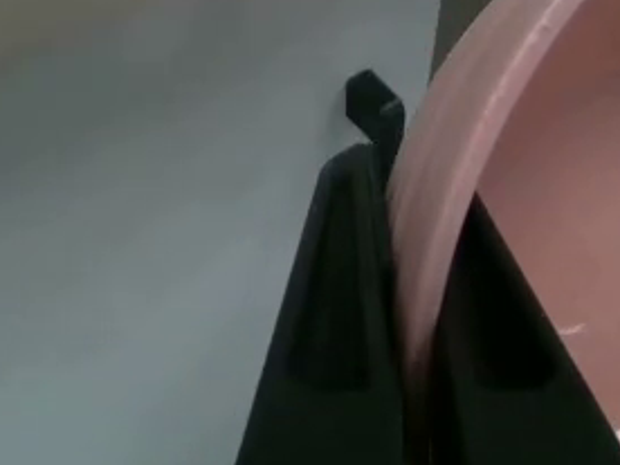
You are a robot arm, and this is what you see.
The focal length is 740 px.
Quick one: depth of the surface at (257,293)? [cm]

35.1 centimeters.

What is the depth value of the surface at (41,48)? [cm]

18.1 centimeters.

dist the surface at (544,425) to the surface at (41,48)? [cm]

15.3 centimeters.

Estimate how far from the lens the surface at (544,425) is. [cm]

7.5 centimeters.

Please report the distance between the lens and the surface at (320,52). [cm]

26.2 centimeters.

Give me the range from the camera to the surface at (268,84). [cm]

25.7 centimeters.

